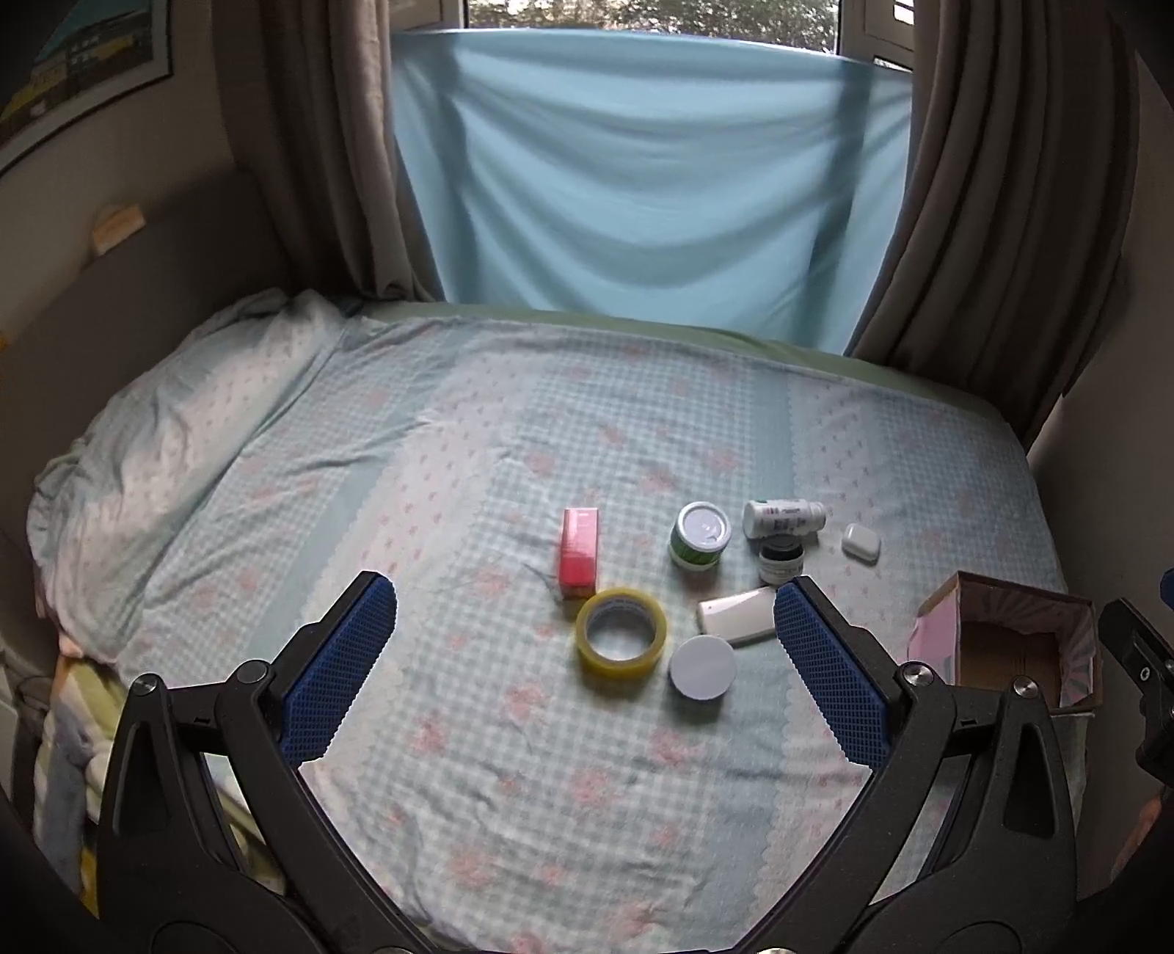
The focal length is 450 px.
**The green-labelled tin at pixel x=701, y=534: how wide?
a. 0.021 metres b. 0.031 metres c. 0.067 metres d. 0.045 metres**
c

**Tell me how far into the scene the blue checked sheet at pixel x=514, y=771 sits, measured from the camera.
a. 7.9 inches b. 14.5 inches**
b

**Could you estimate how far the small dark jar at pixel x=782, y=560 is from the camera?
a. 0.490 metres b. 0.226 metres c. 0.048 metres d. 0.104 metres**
a

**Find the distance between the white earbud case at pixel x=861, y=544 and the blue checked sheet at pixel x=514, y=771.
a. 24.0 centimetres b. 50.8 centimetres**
b

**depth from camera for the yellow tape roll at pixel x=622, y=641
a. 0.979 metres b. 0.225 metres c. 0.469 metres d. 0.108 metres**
c

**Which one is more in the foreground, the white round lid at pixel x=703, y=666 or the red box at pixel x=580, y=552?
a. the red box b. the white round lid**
b

